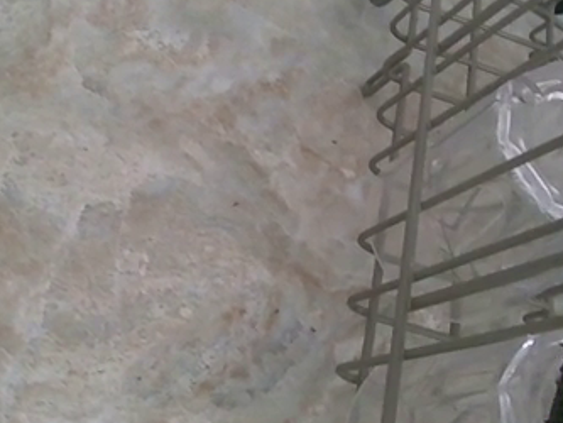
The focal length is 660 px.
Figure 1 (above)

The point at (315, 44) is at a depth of 0.38 m.
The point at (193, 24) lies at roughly 0.34 m from the camera.
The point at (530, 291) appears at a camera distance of 0.35 m.
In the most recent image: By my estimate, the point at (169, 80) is 0.32 m from the camera.
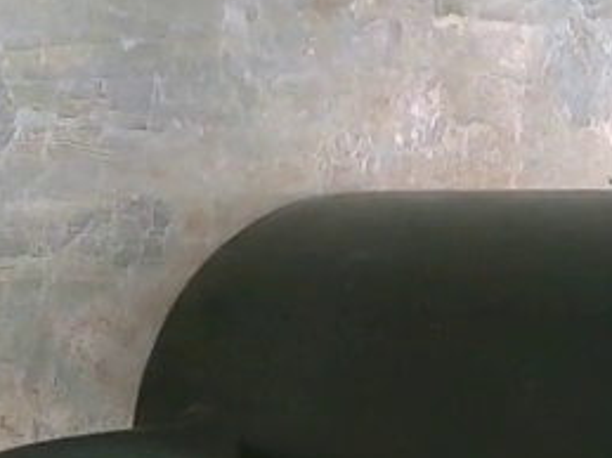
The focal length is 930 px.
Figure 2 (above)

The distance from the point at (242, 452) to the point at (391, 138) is 0.07 m.
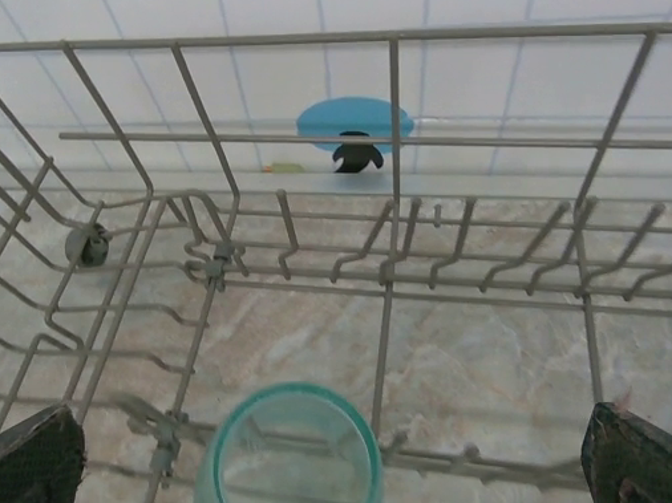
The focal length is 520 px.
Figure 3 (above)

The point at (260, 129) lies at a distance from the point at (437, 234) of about 0.16 m.
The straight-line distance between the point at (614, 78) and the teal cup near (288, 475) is 0.32 m.
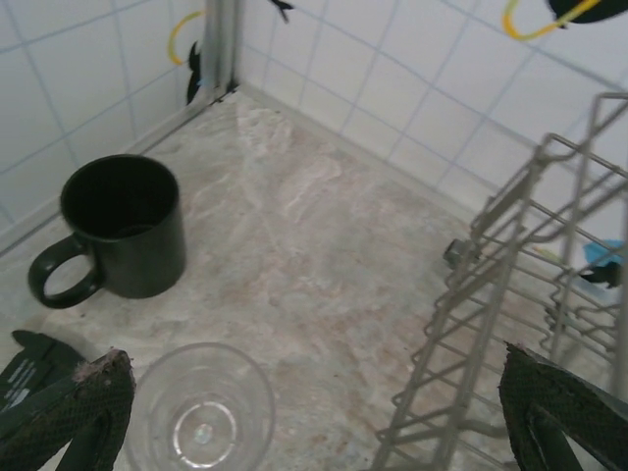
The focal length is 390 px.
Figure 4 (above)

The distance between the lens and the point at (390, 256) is 0.42 m.
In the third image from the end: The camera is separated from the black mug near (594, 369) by 0.08 m.
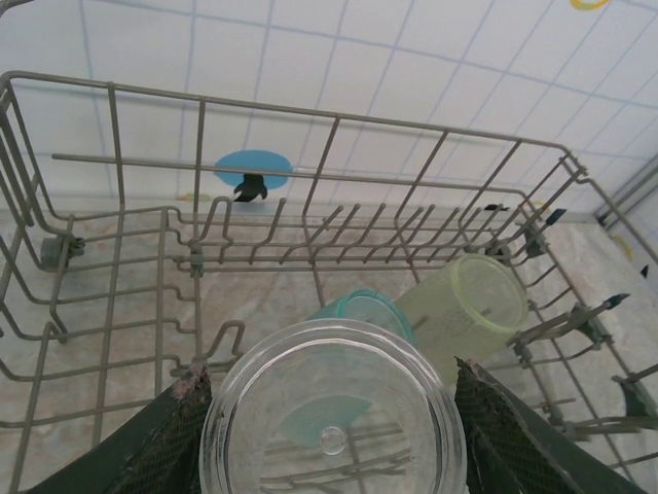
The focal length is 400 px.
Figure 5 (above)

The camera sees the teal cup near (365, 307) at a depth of 0.25 m.
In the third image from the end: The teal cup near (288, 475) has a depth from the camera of 0.29 m.
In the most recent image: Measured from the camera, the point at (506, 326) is 0.25 m away.
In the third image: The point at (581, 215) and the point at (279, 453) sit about 0.23 m from each other.
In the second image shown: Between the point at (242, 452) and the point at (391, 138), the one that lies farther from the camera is the point at (391, 138).
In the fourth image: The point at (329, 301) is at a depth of 0.37 m.
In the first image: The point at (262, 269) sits 0.31 m from the camera.
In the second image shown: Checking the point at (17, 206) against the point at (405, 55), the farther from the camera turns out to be the point at (405, 55).
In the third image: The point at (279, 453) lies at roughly 0.30 m from the camera.
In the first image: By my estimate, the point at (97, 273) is 0.27 m from the camera.
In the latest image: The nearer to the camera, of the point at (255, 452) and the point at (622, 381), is the point at (255, 452).
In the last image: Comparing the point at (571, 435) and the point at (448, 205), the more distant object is the point at (448, 205).
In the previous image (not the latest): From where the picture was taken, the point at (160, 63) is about 0.45 m away.
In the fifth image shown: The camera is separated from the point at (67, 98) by 0.35 m.
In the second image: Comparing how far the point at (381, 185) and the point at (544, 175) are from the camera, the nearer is the point at (381, 185).
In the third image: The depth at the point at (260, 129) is 0.42 m.
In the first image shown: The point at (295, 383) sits 0.30 m from the camera.
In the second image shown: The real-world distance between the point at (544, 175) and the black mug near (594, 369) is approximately 0.12 m.
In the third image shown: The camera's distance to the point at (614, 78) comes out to 0.34 m.
